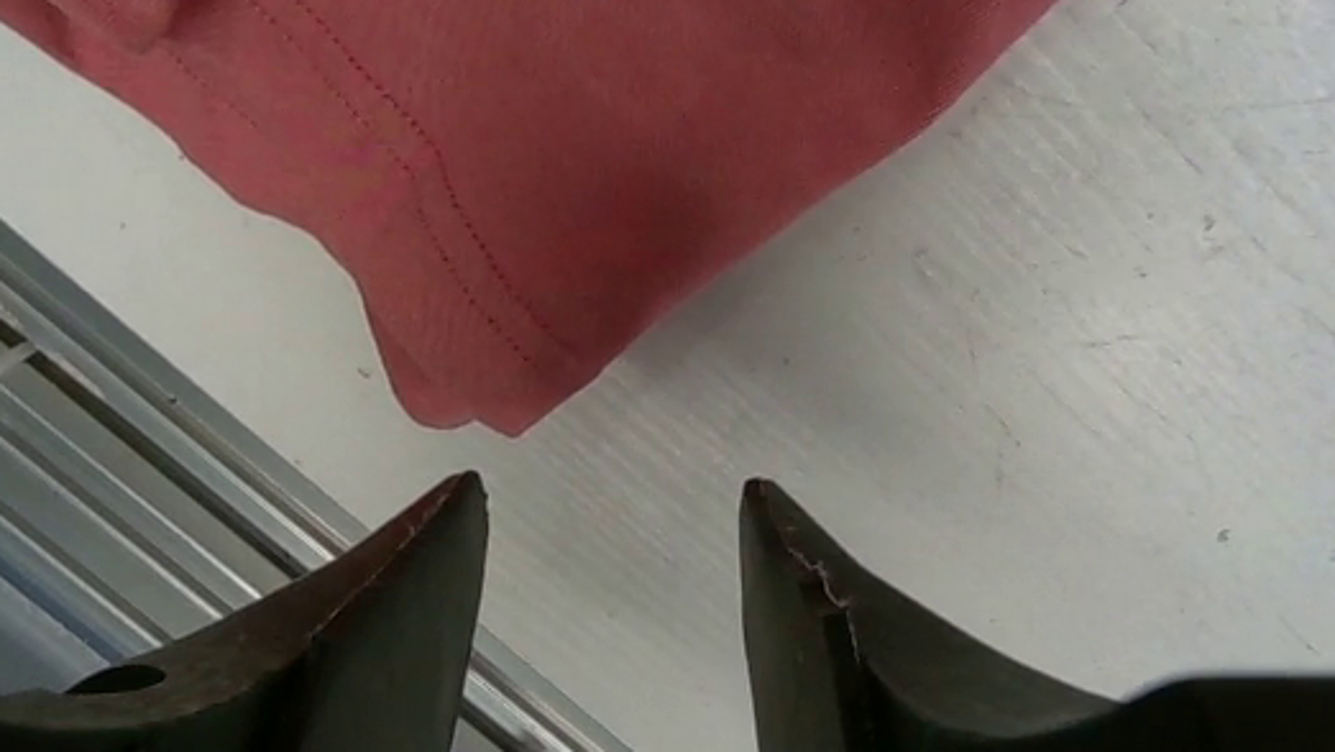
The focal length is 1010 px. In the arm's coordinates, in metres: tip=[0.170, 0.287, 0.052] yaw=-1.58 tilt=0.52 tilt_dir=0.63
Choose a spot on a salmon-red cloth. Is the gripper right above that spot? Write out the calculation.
Salmon-red cloth: at (535, 29)
Where the gripper would land: (687, 388)
Gap right in the picture ≈ -0.023 m
Gap up in the picture ≈ 0.062 m
Picture right, in the arm's axes = (cos(yaw), sin(yaw)) = (cos(-1.58), sin(-1.58)) = (-0.009, -1.000)
Picture up, in the arm's axes = (-sin(yaw), cos(yaw)) = (1.000, -0.009)
Move = gap right × picture right + gap up × picture up = -0.023 × (-0.009, -1.000) + 0.062 × (1.000, -0.009) = (0.062, 0.022) m
Goal = tip + move = (0.170, 0.287) + (0.062, 0.022) = (0.232, 0.309) m
Length of the move = √(0.062² + 0.022²) = 0.066 m
Lined up (within 0.02 m)? 0.066 ≥ 0.02, so no
